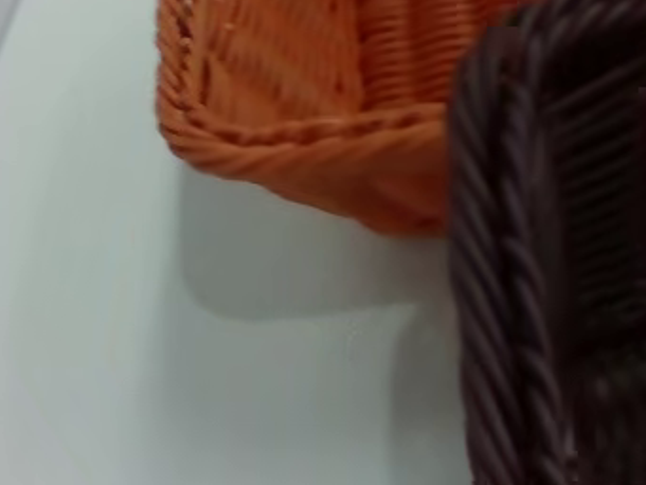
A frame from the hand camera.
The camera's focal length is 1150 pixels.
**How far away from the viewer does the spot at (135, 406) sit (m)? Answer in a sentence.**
The spot at (135, 406) sits 0.390 meters from the camera.

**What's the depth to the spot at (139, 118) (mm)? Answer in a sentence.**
The distance between the lens and the spot at (139, 118) is 474 millimeters.

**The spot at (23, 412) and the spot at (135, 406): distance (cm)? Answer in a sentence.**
The distance separating the spot at (23, 412) and the spot at (135, 406) is roughly 4.6 centimeters.

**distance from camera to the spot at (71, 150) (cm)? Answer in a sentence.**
The range from the camera to the spot at (71, 150) is 47.7 centimeters.

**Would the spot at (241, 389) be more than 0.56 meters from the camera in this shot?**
No

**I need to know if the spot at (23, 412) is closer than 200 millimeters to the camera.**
No

